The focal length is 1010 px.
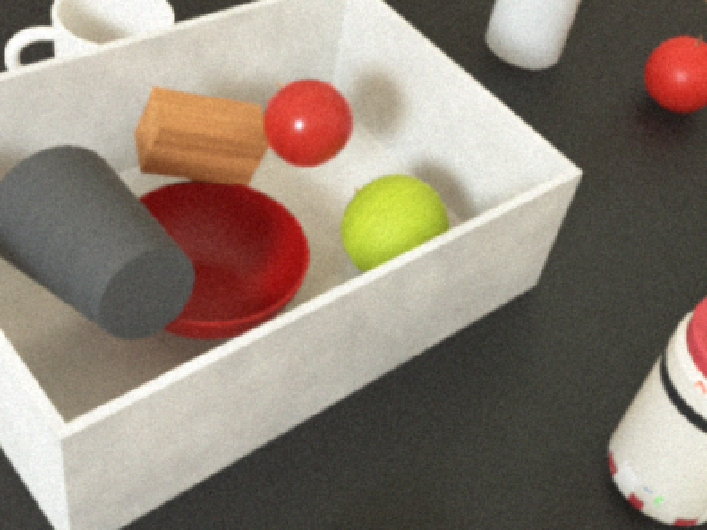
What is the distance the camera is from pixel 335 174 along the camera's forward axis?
2.676ft

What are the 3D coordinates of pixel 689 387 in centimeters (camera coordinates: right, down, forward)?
(19.2, 7.0, 56.3)

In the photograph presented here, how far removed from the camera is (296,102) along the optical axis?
25.95 inches

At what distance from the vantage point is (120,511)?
582 mm

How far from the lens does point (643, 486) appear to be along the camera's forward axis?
0.63 m

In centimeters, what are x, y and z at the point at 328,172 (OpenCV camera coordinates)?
(-2.0, -7.5, 81.6)

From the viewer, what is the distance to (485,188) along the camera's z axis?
76.2cm

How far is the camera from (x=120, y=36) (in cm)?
85.7

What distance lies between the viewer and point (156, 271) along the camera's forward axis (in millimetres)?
572

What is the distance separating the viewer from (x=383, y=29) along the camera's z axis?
0.79m

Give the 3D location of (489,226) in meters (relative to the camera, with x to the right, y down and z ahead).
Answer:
(0.088, -0.025, 0.643)

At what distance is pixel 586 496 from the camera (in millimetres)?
651
